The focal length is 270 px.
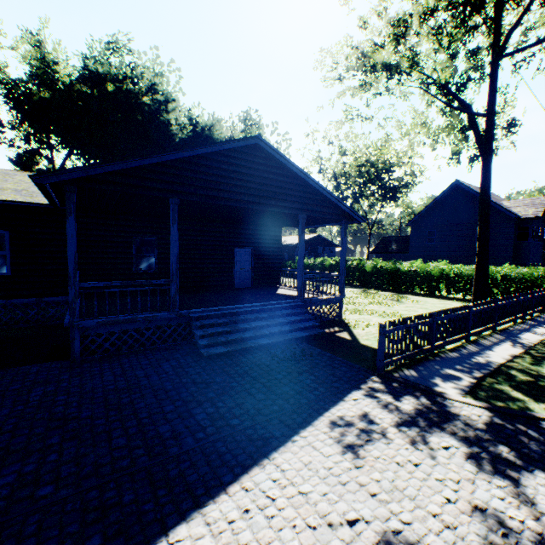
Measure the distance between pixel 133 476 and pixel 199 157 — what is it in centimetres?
791

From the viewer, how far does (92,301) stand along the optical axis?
1035 centimetres

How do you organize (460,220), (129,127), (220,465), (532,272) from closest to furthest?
(220,465)
(532,272)
(460,220)
(129,127)

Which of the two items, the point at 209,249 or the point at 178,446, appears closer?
the point at 178,446

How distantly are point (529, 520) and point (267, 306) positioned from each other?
7.82 m

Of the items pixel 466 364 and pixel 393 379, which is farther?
pixel 466 364

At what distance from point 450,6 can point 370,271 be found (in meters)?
17.5

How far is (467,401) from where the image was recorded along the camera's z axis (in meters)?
5.31

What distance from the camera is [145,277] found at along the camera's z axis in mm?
12375

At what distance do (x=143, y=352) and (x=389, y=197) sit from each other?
5251cm

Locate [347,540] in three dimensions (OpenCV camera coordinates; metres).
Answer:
(0.74, 2.66, 2.71)

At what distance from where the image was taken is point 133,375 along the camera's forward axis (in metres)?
6.35

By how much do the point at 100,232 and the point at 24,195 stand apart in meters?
2.57

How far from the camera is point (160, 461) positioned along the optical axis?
378 cm

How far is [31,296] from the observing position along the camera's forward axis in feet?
33.5

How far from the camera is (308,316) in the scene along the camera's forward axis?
1030 centimetres

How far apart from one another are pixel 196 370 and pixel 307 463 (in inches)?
149

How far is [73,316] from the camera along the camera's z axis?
690 centimetres

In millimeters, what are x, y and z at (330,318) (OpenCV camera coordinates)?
(2624, 2049, 12258)

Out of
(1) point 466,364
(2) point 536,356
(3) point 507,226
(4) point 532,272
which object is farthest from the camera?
(3) point 507,226

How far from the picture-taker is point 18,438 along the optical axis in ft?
13.7

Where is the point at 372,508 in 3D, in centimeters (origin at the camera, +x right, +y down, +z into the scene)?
(112, 265, 305)

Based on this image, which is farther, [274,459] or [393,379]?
[393,379]
